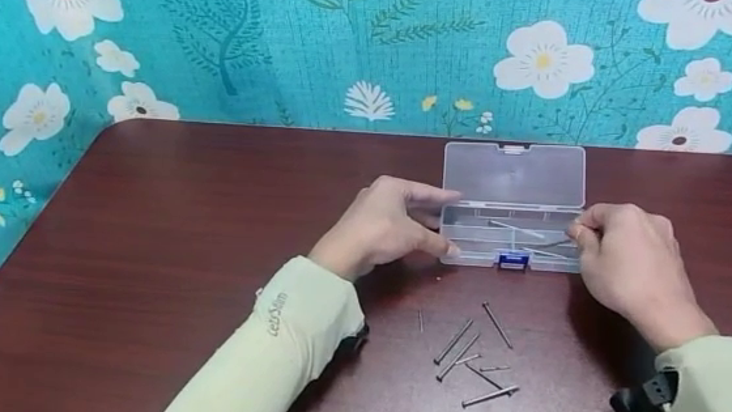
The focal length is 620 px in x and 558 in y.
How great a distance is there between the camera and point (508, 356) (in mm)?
527

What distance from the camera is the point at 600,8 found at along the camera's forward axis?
0.540 metres

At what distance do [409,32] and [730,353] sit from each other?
0.398 metres

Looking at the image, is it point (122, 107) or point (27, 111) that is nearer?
point (27, 111)

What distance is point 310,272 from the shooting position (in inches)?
18.32

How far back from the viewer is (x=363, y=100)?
2.248ft

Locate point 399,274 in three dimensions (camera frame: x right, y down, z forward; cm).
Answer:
(3.1, 7.0, 59.2)

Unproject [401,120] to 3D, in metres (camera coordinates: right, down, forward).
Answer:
(0.041, -0.110, 0.703)

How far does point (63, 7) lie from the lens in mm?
640

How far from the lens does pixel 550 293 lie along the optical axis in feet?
1.859

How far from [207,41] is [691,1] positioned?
1.557 ft

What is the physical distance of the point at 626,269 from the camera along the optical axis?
1.472 feet

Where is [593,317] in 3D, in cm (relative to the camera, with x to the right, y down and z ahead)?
(19.4, 10.4, 53.9)

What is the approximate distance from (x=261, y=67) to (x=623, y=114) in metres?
0.392

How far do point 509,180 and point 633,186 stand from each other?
147mm

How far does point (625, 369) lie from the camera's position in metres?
0.512

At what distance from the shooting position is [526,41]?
0.582 metres

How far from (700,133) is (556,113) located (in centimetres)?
15.2

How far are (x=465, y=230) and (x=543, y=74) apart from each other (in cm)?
19.1
